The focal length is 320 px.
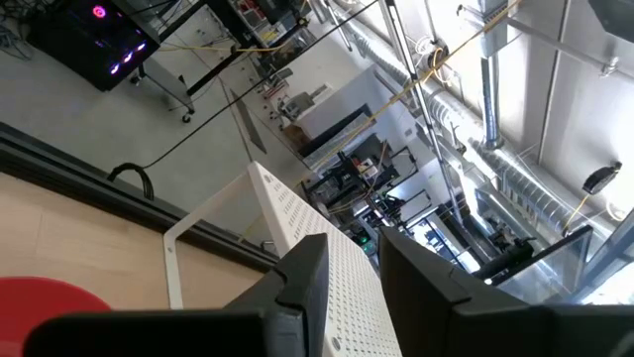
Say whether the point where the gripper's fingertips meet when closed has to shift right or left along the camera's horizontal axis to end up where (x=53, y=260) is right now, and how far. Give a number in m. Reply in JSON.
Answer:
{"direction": "left", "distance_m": 0.206}

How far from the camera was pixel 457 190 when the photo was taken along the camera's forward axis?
12.626 feet

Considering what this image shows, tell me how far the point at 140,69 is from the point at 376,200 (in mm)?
2547

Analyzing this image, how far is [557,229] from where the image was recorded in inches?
119.50

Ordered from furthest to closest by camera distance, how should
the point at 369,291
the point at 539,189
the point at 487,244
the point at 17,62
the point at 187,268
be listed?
the point at 487,244 > the point at 539,189 > the point at 17,62 > the point at 369,291 > the point at 187,268

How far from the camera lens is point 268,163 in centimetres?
343.2

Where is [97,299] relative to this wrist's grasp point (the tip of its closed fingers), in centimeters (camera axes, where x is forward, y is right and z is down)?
(8.8, -14.9, 5.4)

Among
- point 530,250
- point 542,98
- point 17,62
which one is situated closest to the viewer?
point 530,250

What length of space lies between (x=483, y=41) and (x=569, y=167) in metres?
1.453

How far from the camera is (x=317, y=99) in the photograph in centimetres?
375.8

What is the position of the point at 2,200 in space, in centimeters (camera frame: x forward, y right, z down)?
(22.9, -22.9, 1.3)

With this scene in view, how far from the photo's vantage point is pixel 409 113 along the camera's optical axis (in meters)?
3.907

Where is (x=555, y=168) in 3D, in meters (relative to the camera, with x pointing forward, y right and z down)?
(3.012, 2.236, -0.132)

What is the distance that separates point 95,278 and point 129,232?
0.067m

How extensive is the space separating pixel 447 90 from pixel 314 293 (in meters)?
4.050

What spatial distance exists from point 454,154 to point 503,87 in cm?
106.3

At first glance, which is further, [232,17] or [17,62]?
[232,17]

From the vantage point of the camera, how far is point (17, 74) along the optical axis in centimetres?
142.1

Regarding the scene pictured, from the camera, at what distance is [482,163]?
11.731 ft

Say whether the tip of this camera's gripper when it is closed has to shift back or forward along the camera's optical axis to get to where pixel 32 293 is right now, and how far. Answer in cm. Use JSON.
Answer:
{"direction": "forward", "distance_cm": 7.3}

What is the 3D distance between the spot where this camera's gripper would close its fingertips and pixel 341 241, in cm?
36.6

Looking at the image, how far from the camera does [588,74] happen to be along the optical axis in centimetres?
216.0

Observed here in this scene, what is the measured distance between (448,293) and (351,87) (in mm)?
3895

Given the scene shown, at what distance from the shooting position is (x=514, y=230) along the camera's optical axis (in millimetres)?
3503

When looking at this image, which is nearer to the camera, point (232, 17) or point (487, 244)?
point (232, 17)

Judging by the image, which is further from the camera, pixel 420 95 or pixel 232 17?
pixel 420 95

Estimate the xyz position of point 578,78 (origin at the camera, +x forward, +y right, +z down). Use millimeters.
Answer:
(2251, 1834, -732)
